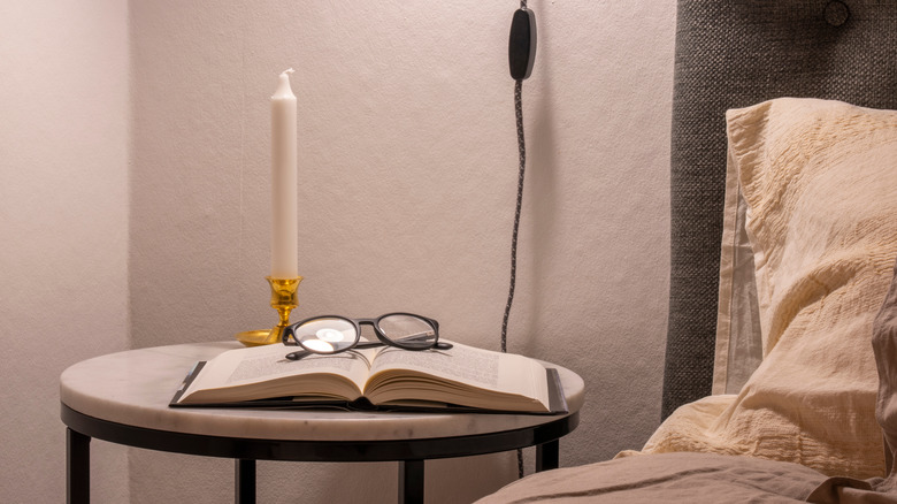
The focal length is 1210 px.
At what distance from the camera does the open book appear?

Looks like 92.6 centimetres.

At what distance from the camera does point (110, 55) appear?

Looks like 137.6 centimetres.

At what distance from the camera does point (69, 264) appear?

Looks like 132.4 centimetres.

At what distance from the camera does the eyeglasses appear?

Looks like 103.0 centimetres.

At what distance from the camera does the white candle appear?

Looks like 112.6 centimetres.

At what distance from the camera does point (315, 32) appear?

Looks like 135.0 centimetres.

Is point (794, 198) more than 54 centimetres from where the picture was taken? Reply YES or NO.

YES

